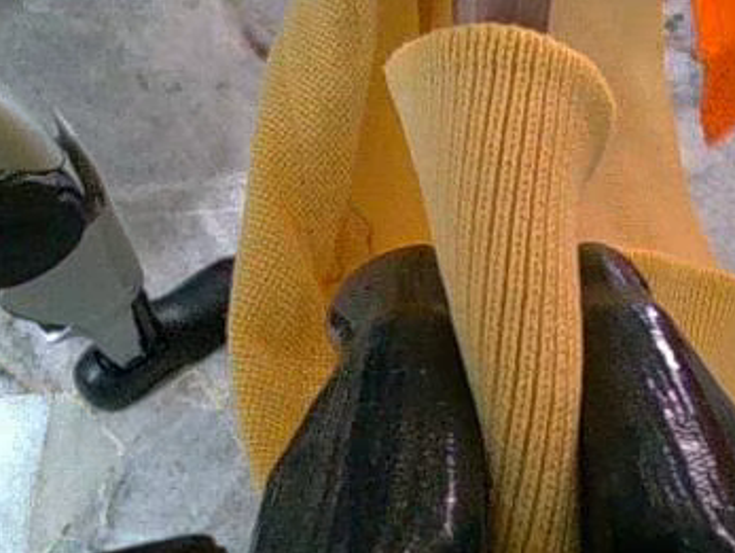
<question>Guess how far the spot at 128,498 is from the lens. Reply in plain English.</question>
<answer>The spot at 128,498 has a depth from the camera of 78.7 cm.</answer>
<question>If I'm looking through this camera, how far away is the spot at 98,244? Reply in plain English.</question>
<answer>From where the picture was taken, the spot at 98,244 is about 52.8 cm away.</answer>
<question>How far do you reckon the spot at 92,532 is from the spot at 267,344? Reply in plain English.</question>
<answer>The distance from the spot at 92,532 to the spot at 267,344 is 74.2 cm.</answer>
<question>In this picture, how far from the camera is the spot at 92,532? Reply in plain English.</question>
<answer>Looking through the camera, the spot at 92,532 is about 78.1 cm away.</answer>
